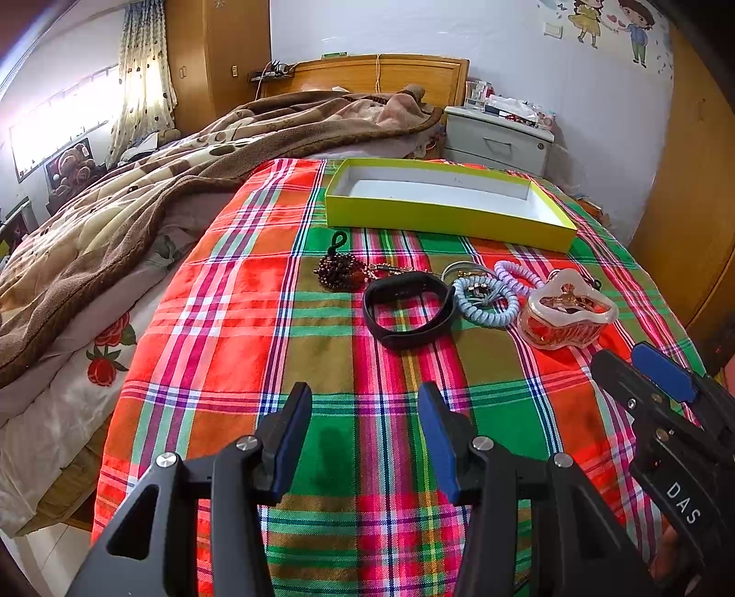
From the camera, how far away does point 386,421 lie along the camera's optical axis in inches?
5.54

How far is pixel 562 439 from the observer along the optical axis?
0.125m

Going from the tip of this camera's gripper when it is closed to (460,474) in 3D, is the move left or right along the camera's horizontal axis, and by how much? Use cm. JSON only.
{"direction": "right", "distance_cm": 2.8}

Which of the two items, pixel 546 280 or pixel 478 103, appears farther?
pixel 478 103

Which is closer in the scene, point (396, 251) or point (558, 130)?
point (396, 251)

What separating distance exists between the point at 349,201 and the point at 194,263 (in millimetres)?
162

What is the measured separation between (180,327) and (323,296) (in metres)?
0.114

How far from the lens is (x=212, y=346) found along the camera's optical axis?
0.171 metres

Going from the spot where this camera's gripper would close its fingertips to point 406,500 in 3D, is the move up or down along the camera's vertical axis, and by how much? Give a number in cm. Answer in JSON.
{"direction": "down", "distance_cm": 5.2}

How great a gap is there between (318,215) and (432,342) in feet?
0.648

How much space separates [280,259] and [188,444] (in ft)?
0.532

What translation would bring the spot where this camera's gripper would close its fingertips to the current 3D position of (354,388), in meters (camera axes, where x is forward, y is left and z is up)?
(0.025, 0.005, -0.006)

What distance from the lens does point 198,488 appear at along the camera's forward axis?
62 millimetres

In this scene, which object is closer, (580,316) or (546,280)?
(580,316)

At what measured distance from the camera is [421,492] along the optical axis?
11.4 centimetres

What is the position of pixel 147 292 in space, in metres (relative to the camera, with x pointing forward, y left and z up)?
(0.368, 0.359, 0.039)

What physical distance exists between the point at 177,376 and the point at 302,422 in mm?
110

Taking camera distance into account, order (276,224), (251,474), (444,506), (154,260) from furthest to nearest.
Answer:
(154,260), (276,224), (444,506), (251,474)

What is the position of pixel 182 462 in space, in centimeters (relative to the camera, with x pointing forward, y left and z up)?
(6.5, 5.6, -4.5)

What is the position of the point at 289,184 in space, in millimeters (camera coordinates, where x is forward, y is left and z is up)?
(350, 102, 180)

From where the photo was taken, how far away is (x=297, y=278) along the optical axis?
217 millimetres

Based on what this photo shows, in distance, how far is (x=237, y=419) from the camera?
0.453 feet

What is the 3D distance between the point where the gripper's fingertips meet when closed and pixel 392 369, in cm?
3.8

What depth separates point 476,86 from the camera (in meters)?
0.702

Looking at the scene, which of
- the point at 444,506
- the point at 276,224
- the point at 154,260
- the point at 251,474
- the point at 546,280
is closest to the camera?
the point at 251,474

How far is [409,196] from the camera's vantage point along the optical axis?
32.9 cm

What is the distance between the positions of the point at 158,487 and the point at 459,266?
0.232 meters
